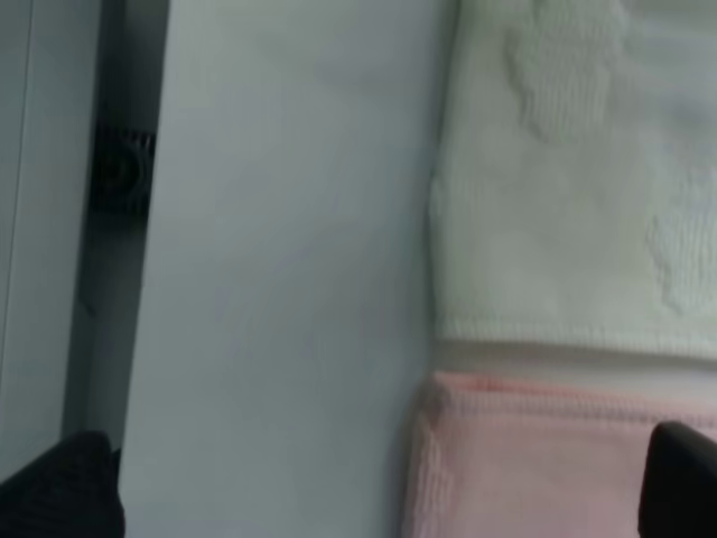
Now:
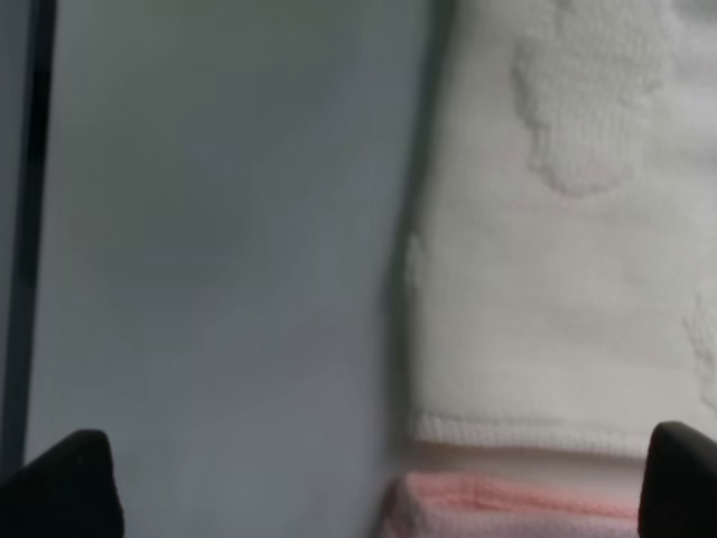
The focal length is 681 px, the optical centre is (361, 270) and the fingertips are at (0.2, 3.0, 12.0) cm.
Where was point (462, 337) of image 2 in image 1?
[475, 255]
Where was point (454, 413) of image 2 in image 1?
[470, 315]
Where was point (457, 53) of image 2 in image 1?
[463, 42]
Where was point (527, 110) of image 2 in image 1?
[516, 81]
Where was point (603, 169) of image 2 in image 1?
[575, 122]
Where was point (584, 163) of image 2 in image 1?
[561, 118]
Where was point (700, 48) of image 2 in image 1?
[641, 32]
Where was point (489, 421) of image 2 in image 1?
[497, 321]
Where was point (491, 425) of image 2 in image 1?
[499, 324]
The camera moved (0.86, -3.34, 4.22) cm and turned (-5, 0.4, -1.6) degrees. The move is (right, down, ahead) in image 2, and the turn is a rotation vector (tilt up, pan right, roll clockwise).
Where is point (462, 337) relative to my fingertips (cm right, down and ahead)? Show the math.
Same point in image 1: (475, 255)
Lens distortion: small
Without the rotation = (475, 255) rotated by (5, -0.4, 1.6) degrees = (472, 198)
Parallax in y = 198 - 337 = -139 px
Pixels from centre = 198 - 270 = -72 px
Depth = (focal length * move down - pixels from centre * move ahead) / parallax = (681 * (-3.34) - (-72) * 4.22) / (-139) = (-2274.54 - (-303.84)) / (-139) = -1970.7 / (-139) = 14.2 cm
Right of the camera = (x - centre x) * depth / focal length = (462 - 361) * 14.2 / 681 = 2.1 cm
Down from the camera = (y - centre y) * depth / focal length = (337 - 270) * 14.2 / 681 = 1.4 cm
From the fingertips = (right, down, depth) - fingertips = (2.1, 1.4, 14.2) - (0.2, 3.0, 12.0) = (1.9, -1.6, 2.2) cm
Would closing now pinch that exact spot? no
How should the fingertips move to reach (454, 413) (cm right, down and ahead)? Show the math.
Same point in image 1: (470, 315)
Lens distortion: small
Without the rotation = (470, 315) rotated by (5, -0.4, 1.6) degrees = (464, 258)
Parallax in y = 258 - 413 = -155 px
Pixels from centre = 258 - 270 = -12 px
Depth = (focal length * move down - pixels from centre * move ahead) / parallax = (681 * (-3.34) - (-12) * 4.22) / (-155) = (-2274.54 - (-50.64)) / (-155) = -2223.9 / (-155) = 14.3 cm
Right of the camera = (x - centre x) * depth / focal length = (454 - 361) * 14.3 / 681 = 2.0 cm
Down from the camera = (y - centre y) * depth / focal length = (413 - 270) * 14.3 / 681 = 3.0 cm
From the fingertips = (right, down, depth) - fingertips = (2.0, 3.0, 14.3) - (0.2, 3.0, 12.0) = (1.8, 0.0, 2.3) cm
Would closing now pinch that exact spot? no
